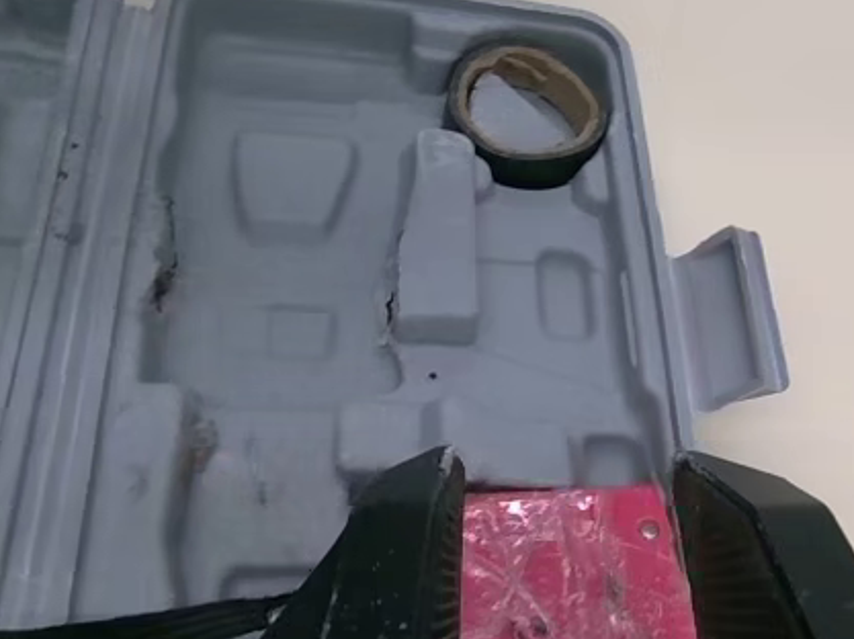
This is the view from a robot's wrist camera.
the black tape roll breadth: 4.2 cm
farther from lens, the tool case or the black tape roll: the black tape roll
